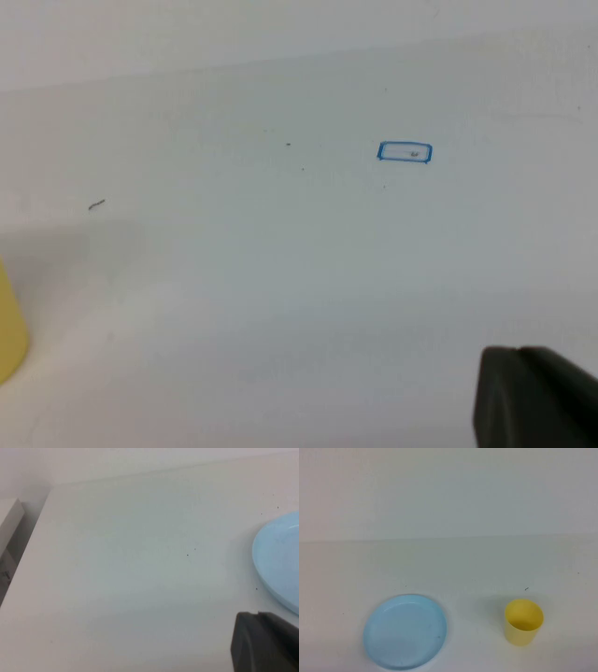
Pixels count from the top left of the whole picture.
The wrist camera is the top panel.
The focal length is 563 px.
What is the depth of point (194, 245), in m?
0.358
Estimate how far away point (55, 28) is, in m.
0.506
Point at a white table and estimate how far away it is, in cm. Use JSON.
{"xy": [280, 281], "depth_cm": 33.0}
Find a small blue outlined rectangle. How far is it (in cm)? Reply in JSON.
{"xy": [403, 153], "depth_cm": 41.1}
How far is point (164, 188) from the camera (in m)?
0.403
